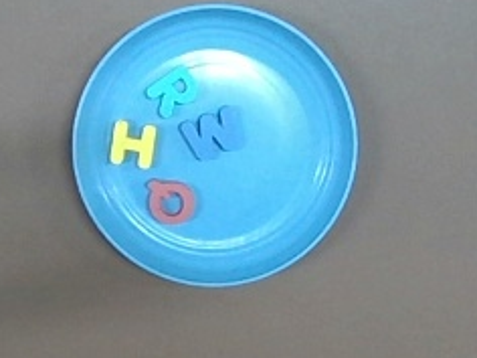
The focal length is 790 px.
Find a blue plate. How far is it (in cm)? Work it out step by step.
Position in the image: (215, 126)
Endpoints: (73, 145), (356, 145)
Apparent size = 356 − 73 = 283 px
Physical size ≈ 19.6 cm
Depth = focal length × physical size ÷ apparent size = 790 × 19.6 ÷ 283 = 54.7 cm
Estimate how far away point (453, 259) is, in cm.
58.6
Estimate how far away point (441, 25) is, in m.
0.55
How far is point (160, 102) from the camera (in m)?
0.55
